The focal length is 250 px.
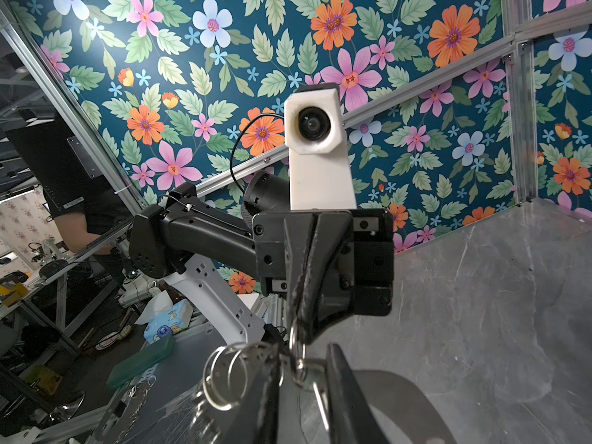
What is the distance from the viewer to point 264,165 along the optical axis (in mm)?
659

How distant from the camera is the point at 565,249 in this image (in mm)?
511

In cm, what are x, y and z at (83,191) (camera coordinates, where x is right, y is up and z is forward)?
(-61.6, 8.5, 73.6)

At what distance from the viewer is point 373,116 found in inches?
25.14

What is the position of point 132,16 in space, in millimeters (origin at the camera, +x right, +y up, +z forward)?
(-361, 426, 546)

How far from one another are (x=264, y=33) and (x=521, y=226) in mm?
763

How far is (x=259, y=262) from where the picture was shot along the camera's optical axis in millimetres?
185

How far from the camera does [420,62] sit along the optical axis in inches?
23.15

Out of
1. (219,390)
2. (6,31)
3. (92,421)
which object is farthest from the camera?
(92,421)

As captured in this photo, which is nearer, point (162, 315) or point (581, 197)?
point (581, 197)

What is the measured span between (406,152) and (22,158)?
989mm

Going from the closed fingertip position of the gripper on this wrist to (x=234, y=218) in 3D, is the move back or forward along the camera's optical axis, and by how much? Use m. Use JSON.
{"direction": "forward", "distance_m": 0.241}

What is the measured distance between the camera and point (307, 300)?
4.37 inches

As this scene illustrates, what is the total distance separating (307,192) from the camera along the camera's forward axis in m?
0.186

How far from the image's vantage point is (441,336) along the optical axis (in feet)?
1.585

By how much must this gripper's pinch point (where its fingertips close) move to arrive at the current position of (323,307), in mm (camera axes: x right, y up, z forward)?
(15, 2, 47)

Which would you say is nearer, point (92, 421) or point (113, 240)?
point (92, 421)

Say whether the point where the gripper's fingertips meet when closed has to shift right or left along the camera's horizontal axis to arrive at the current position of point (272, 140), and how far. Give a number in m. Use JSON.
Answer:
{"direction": "left", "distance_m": 0.061}

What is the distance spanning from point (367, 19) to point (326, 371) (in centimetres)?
69.3

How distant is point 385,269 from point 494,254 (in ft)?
1.891

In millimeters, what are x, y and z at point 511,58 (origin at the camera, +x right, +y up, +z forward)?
(512, 366, 568)

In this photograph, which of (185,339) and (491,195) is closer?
(491,195)

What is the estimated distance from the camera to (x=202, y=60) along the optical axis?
1.907ft

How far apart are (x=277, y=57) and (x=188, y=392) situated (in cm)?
79.9

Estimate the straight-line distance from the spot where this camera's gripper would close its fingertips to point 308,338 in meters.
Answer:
0.013

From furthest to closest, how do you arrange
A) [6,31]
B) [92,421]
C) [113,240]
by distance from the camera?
1. [113,240]
2. [92,421]
3. [6,31]

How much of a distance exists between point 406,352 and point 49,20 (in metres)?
0.997
